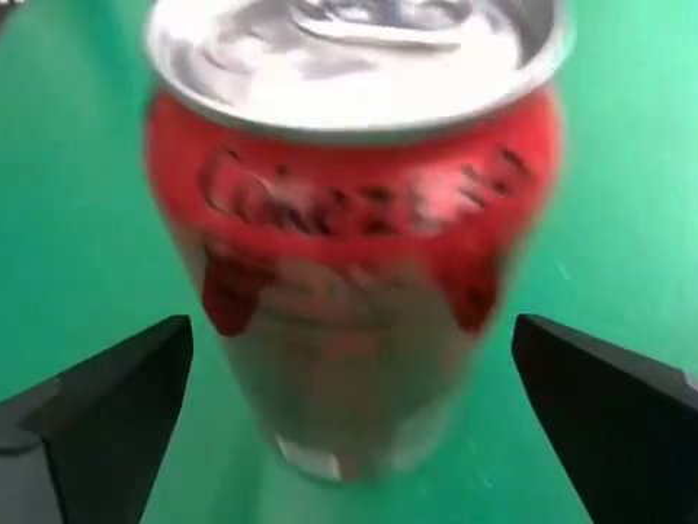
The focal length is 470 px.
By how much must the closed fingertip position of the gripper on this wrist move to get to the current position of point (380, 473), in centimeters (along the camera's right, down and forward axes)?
(0.5, 4.1, 2.4)

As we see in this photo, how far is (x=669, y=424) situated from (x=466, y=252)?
4.1 centimetres

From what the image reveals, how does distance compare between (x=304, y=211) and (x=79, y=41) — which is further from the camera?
(x=79, y=41)

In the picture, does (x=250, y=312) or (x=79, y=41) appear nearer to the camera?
(x=250, y=312)

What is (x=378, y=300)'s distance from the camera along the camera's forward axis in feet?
0.186

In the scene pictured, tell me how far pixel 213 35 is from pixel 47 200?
0.661ft

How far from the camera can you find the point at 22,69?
294mm

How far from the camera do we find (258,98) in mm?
49

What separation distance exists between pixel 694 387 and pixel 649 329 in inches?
4.40

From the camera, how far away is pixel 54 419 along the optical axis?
58mm

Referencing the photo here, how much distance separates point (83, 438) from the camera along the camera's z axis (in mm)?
63

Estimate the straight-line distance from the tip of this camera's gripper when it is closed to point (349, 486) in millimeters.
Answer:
56

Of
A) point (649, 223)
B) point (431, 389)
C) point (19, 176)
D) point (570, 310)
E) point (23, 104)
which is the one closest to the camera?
point (431, 389)

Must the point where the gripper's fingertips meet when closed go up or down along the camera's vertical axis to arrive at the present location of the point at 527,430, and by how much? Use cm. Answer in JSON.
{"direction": "down", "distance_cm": 3.4}

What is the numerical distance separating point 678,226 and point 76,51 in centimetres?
36.1

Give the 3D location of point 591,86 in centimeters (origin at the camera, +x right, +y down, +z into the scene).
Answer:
(13.2, -9.6, 26.6)

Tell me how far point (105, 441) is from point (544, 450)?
127 millimetres

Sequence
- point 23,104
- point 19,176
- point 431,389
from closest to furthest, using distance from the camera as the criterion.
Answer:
point 431,389 → point 19,176 → point 23,104

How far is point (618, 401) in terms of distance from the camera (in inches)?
3.07

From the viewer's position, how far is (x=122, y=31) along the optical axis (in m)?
0.322

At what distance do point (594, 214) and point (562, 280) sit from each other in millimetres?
41

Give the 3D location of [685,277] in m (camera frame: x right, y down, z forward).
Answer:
(0.127, 0.006, 0.185)

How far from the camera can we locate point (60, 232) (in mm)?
203

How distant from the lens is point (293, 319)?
2.37 inches

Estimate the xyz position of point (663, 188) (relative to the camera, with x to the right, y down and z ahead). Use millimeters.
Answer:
(138, -32, 216)

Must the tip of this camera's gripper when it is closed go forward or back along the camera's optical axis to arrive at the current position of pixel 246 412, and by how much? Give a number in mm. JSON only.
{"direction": "forward", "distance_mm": 44}

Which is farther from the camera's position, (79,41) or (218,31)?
(79,41)
